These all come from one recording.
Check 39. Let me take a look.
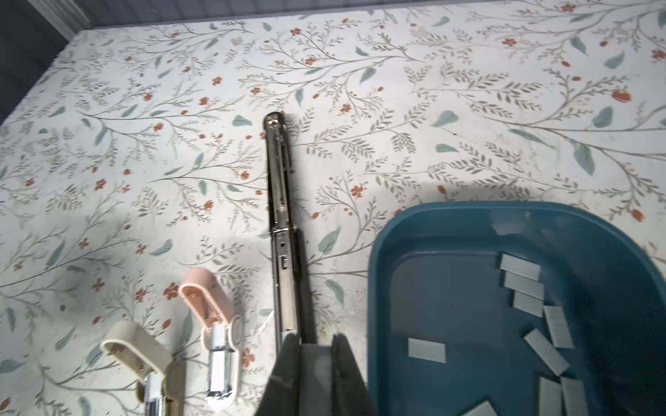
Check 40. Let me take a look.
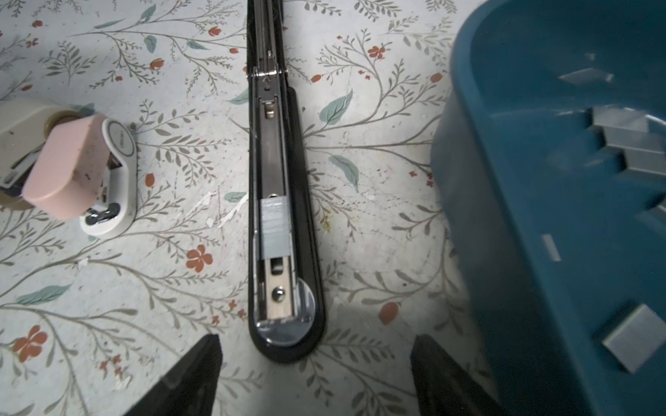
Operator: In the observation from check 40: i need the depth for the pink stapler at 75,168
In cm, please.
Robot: 11 cm
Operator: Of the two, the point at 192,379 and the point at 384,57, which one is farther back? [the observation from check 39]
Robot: the point at 384,57
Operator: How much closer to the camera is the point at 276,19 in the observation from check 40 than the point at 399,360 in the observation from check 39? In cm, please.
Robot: 3 cm
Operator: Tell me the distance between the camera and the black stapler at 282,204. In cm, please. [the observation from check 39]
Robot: 25 cm
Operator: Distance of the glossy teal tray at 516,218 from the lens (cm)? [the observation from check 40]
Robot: 7 cm
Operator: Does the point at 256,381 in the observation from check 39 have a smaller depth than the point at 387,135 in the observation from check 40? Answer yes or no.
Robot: no
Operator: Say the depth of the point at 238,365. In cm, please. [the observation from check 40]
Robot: 12 cm
